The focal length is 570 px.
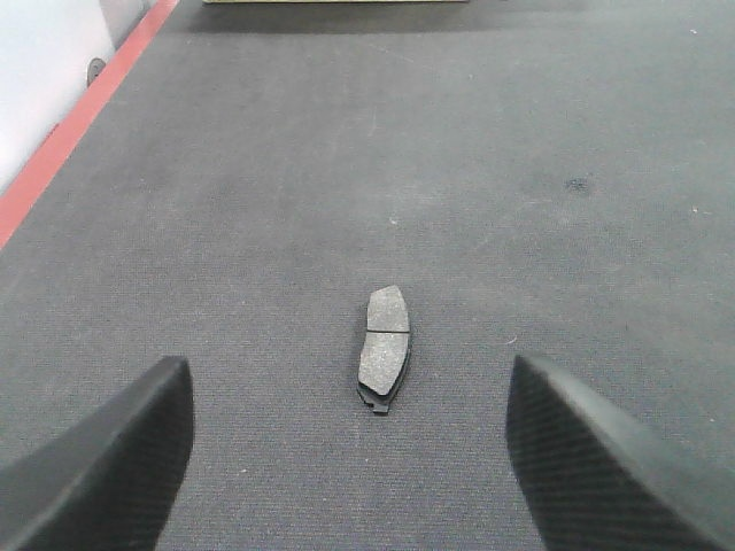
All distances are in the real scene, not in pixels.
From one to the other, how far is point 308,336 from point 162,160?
307mm

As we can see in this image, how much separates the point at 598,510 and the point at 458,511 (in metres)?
0.29

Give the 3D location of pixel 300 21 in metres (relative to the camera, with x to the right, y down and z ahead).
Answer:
(-0.085, -0.364, 0.904)

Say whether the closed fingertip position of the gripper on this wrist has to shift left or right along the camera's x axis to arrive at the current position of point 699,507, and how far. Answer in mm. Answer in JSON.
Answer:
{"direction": "right", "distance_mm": 40}

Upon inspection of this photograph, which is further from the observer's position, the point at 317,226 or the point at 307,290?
the point at 317,226

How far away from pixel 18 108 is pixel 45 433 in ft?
1.35

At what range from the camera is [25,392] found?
41.5cm

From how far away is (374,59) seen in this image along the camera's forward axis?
0.80 m

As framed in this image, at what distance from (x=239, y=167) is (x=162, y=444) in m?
0.54

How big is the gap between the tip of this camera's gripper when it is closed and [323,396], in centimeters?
29.3

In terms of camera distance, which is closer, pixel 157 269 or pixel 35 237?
pixel 157 269

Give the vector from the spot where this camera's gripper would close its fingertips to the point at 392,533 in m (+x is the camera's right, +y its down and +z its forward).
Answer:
(0.022, 0.137, 0.216)

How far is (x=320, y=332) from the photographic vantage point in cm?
44.5

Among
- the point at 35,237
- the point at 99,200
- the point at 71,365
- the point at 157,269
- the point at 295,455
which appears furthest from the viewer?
the point at 99,200

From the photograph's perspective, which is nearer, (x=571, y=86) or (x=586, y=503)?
(x=586, y=503)

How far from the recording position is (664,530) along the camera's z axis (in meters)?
0.07

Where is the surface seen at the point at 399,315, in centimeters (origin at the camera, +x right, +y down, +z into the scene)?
(3.5, 5.0, 43.5)

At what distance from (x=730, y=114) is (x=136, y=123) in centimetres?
69.2

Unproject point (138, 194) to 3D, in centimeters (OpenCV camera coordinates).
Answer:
(-22.1, -5.8, 58.5)

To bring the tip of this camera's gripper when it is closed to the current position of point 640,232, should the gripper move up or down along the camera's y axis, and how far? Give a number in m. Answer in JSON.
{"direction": "up", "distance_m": 0.046}

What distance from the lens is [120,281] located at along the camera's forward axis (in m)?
0.49

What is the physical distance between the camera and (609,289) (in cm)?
46.2

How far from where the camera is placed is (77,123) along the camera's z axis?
2.305ft

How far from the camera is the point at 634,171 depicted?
57.6cm

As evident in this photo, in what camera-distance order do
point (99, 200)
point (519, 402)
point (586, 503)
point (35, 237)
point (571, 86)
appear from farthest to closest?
point (571, 86)
point (99, 200)
point (35, 237)
point (519, 402)
point (586, 503)

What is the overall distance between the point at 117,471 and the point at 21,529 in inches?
0.87

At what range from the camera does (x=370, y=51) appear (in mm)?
814
